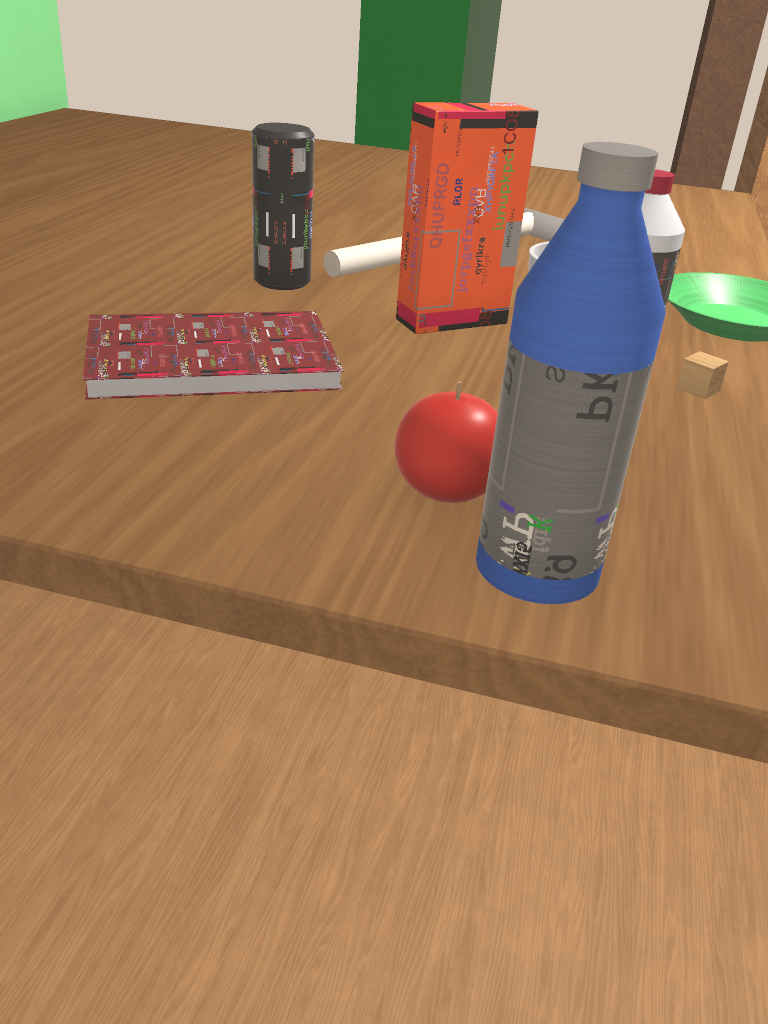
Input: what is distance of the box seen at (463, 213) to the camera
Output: 69.6 cm
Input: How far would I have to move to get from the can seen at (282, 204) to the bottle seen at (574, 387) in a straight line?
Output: 46.9 cm
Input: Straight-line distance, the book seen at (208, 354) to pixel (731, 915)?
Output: 91.5 cm
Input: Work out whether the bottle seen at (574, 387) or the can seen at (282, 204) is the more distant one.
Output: The can
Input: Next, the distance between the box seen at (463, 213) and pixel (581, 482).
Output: 36.9 cm
